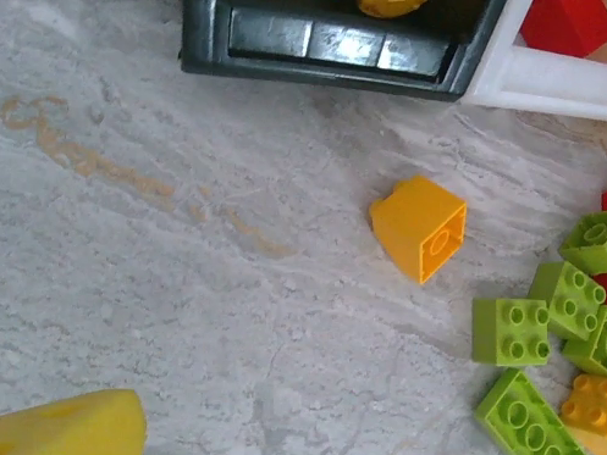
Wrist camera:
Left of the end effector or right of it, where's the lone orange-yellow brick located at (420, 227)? Right.
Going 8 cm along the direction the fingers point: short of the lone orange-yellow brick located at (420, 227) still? Yes.
